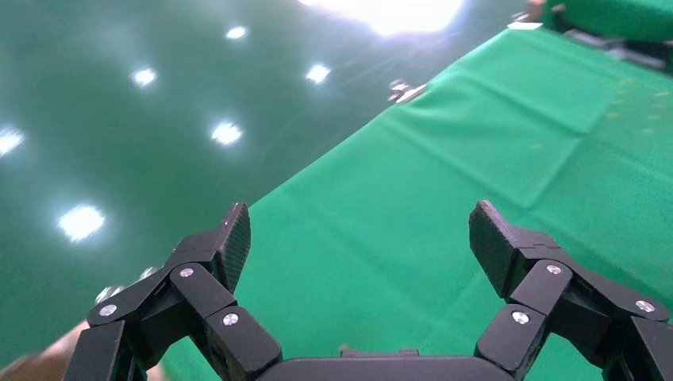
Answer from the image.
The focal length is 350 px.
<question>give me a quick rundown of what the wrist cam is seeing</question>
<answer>A black two-finger gripper is open over a creased green cloth with nothing between the fingers. Off to the left is a shiny dark green floor reflecting bright lights, and metal clips sit along the cloth's edge. Part of a hand or arm shows at the lower left.</answer>
<question>I need to know which of the green cloth at column 445, row 183 and the spot at pixel column 458, row 56 is farther from the camera.</question>
<answer>spot at pixel column 458, row 56</answer>
<question>i need the depth for the spot at pixel column 81, row 210
Report lengths in mm. A rough figure will do.</question>
<answer>549</answer>
<question>Say the depth of the spot at pixel column 424, row 106. Report lengths in mm. A rough figure will do.</question>
<answer>718</answer>
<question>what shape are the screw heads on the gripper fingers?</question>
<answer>The screw heads are round.</answer>
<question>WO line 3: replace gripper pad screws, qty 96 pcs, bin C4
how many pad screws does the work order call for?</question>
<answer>96 pcs</answer>
